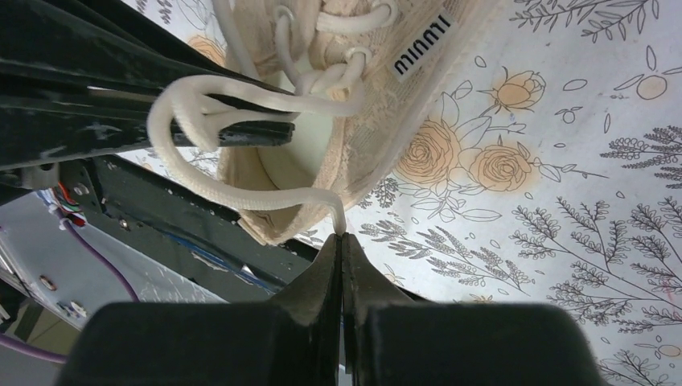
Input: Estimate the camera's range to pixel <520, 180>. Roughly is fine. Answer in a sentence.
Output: Relative to the camera, pixel <520, 180> sits at a depth of 18 centimeters.
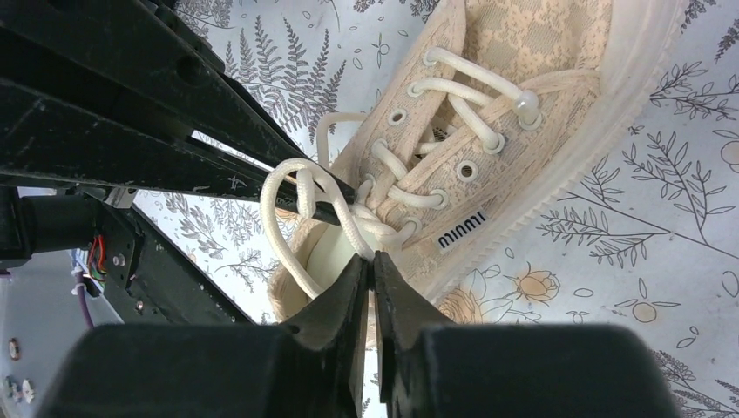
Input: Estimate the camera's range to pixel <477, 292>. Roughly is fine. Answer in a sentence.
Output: Relative to the camera, pixel <477, 292> sits at a depth of 21 centimeters.
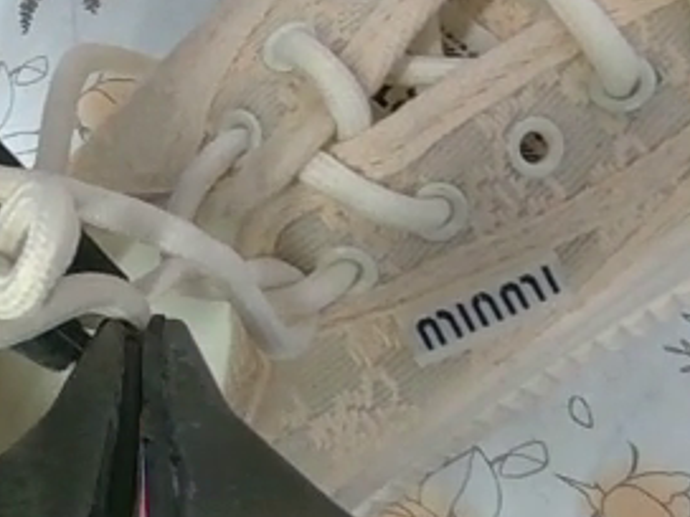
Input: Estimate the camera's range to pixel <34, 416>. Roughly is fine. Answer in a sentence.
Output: Relative to the camera, pixel <34, 416> sits at a depth of 18 centimeters.
